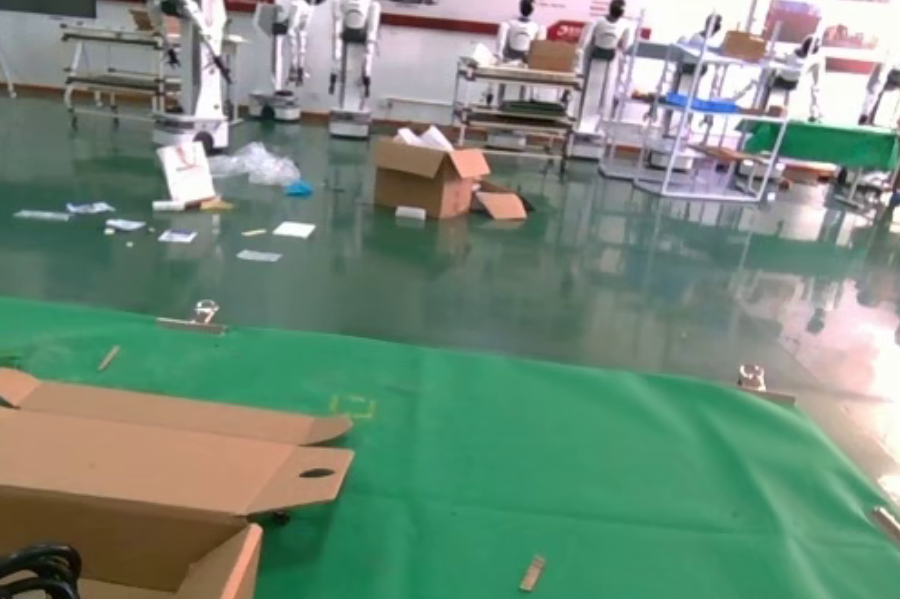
camera depth of the cardboard at column 550, row 55: 5.5 m
estimated width of the box at column 429, row 178: 0.4 m
distance the box at column 429, row 178 to the cardboard at column 550, row 55: 2.1 m
approx. length of the box at column 429, row 178: 0.6 m
camera range to the box at column 429, row 178: 4.1 m
